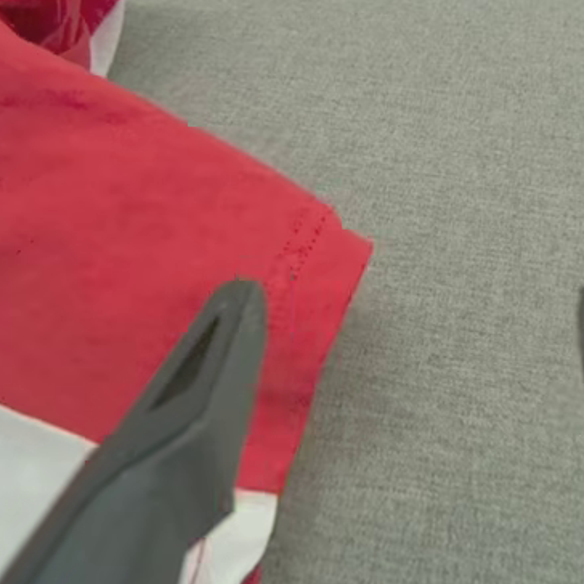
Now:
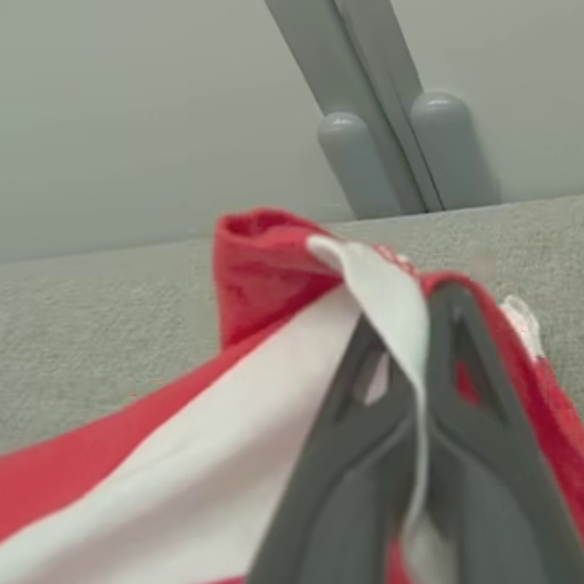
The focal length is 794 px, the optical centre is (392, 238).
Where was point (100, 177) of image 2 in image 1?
out of view
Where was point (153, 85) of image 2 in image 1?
out of view
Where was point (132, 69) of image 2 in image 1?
out of view
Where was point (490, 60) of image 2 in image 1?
out of view
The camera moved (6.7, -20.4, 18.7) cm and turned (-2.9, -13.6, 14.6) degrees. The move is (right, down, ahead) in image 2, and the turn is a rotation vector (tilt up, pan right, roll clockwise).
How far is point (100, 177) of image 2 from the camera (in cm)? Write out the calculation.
Same point in image 1: out of view, so can't triangulate
Depth by eye ≈ 63.7 cm
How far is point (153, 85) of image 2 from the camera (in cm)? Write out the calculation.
Same point in image 1: out of view, so can't triangulate
Depth by eye ≈ 56.2 cm
